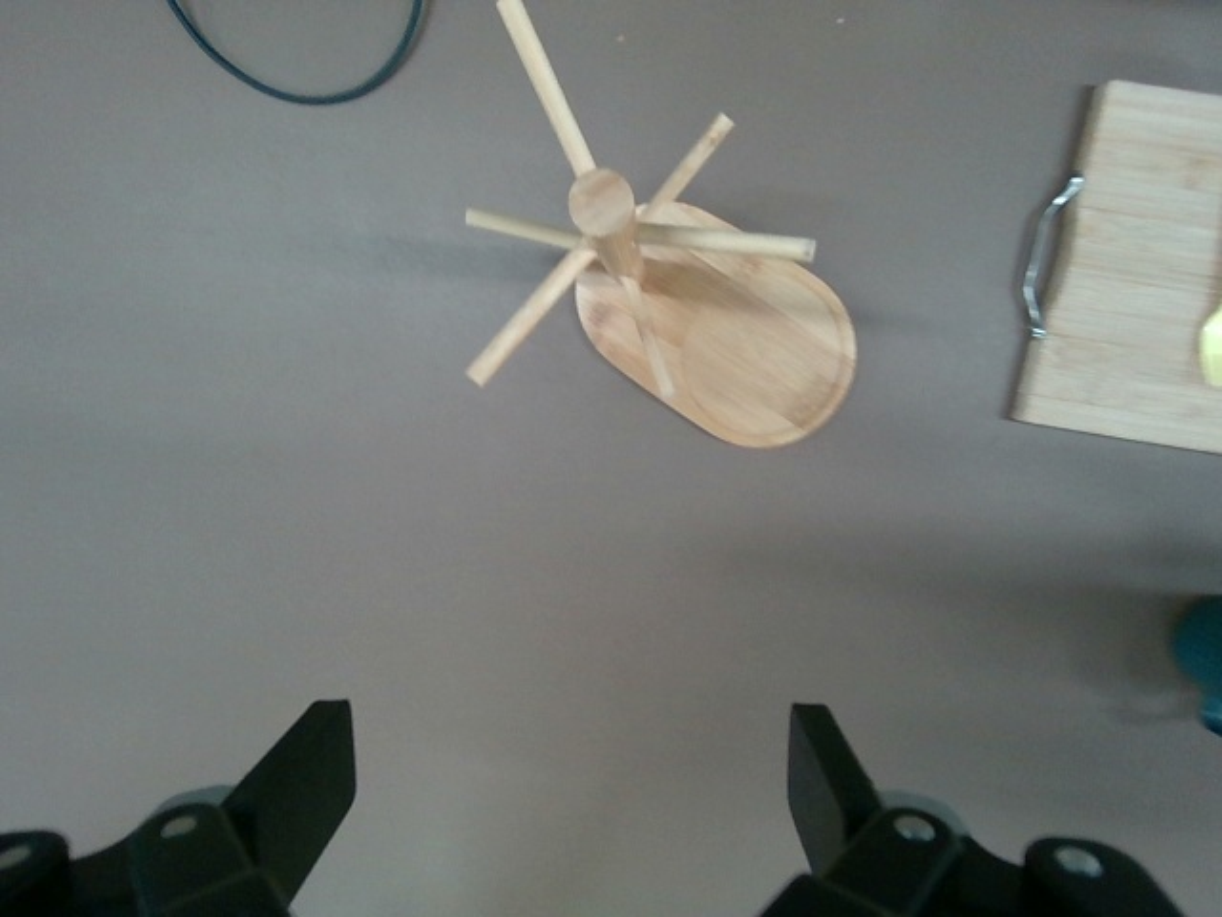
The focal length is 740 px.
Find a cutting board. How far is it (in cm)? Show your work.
Pixel: (1135, 287)
Edges: (1116, 435), (1168, 89)
Apparent span = sqrt((1168 - 1116)^2 + (435 - 89)^2) = 350 px
Real span ≈ 23.7 cm
Depth = focal length * real span / apparent span = 740 * 23.7 / 350 = 50.1 cm
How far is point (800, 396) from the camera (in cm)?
55.4
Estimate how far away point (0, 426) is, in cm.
59.4
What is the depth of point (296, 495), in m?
0.594
